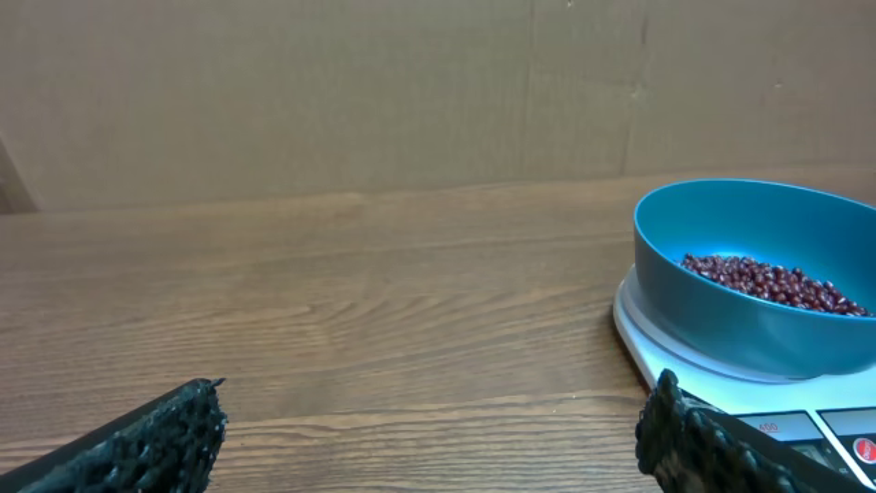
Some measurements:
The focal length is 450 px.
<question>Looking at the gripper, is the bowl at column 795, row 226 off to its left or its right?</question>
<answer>right</answer>
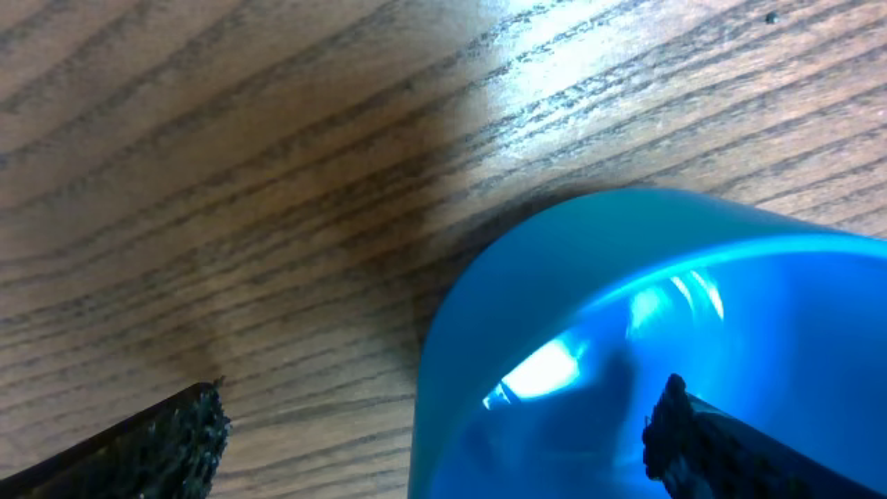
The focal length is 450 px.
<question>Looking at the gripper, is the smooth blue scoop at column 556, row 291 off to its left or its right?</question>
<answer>right</answer>
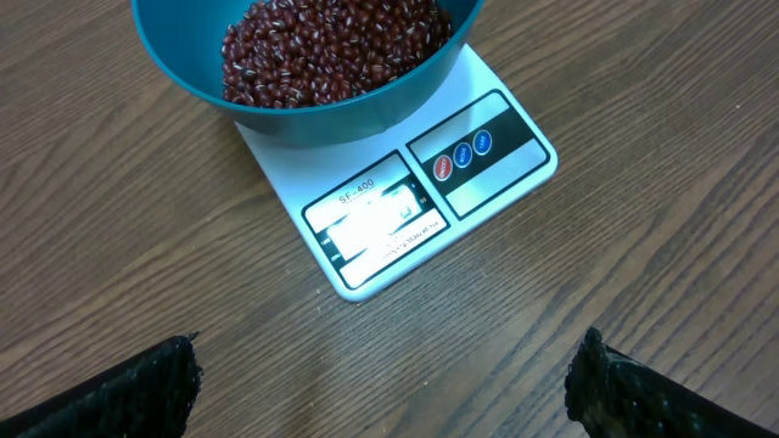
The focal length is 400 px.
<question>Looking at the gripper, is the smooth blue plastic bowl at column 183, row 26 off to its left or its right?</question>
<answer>left</answer>
